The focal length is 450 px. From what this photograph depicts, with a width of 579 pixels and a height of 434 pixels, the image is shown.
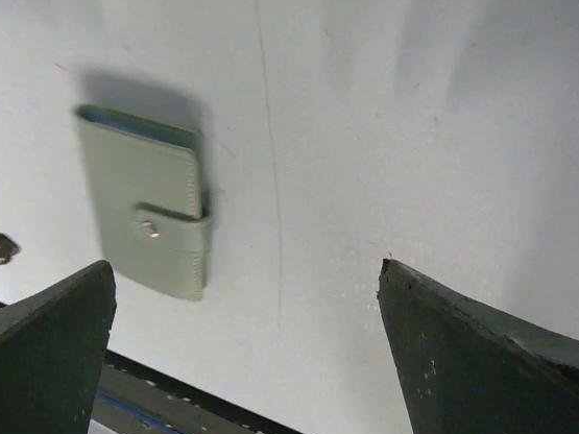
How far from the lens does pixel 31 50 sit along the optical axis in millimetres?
227

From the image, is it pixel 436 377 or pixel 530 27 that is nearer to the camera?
pixel 436 377

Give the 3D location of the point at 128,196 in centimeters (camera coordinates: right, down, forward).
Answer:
(-9.0, -1.1, 24.4)

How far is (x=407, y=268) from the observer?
13.7cm

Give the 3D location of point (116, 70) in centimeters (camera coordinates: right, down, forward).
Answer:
(-8.5, -7.2, 21.2)

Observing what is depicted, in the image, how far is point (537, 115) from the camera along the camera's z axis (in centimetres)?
15.4

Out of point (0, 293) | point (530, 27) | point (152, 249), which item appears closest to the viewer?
point (530, 27)

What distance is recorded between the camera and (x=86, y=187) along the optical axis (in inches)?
10.55

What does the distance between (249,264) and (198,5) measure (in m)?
0.131

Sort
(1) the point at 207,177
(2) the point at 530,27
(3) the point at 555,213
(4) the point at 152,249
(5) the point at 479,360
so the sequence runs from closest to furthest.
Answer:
(5) the point at 479,360 < (2) the point at 530,27 < (3) the point at 555,213 < (1) the point at 207,177 < (4) the point at 152,249

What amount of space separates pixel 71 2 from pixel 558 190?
220 mm

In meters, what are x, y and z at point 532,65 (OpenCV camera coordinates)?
(0.075, -0.047, 0.147)

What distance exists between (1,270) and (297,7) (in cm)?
36.3

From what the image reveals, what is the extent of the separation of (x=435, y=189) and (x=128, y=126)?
153mm

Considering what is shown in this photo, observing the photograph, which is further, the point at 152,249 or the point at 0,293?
the point at 0,293

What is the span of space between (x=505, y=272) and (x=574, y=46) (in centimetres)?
8.7

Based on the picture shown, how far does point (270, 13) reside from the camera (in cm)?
16.9

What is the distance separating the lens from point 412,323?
0.123 m

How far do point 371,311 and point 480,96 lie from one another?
0.115m

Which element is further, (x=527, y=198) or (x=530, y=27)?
(x=527, y=198)

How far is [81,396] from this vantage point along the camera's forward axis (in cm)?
11.5

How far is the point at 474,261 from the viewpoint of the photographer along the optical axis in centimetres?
19.1

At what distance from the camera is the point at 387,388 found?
25.3cm
